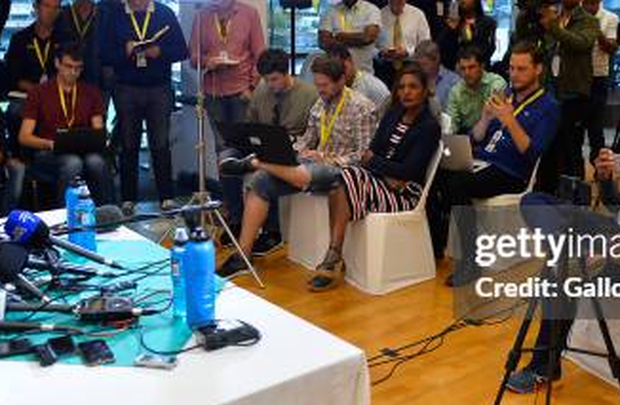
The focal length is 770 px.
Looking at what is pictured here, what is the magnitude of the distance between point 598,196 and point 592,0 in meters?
3.59

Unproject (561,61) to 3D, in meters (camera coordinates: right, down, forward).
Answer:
(1.72, -0.96, 5.10)

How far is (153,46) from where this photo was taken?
452cm

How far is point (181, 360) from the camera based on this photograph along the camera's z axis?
1699 mm

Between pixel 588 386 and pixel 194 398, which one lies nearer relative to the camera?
pixel 194 398

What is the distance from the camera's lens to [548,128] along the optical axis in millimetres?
3783

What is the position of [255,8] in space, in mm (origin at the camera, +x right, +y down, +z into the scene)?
(-353, -1264, 4943)

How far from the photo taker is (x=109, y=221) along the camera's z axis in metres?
2.59

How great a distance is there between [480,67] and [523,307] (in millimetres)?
1514

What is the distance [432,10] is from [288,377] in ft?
15.1

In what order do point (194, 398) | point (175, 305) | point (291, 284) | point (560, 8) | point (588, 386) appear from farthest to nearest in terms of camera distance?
point (560, 8) > point (291, 284) > point (588, 386) > point (175, 305) > point (194, 398)

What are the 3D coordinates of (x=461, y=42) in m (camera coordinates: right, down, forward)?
(1.11, -1.17, 5.51)

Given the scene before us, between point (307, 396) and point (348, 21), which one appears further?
point (348, 21)

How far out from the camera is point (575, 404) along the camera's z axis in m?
2.71

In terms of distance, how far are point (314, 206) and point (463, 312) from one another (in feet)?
3.17

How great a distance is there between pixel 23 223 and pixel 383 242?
186cm

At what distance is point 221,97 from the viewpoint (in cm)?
476

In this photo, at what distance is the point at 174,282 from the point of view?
1.96m

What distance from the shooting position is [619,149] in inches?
147

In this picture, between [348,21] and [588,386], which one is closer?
[588,386]

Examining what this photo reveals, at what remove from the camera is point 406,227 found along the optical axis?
3.82 metres

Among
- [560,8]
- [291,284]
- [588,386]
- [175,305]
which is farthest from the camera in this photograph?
[560,8]

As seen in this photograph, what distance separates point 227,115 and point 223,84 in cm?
19
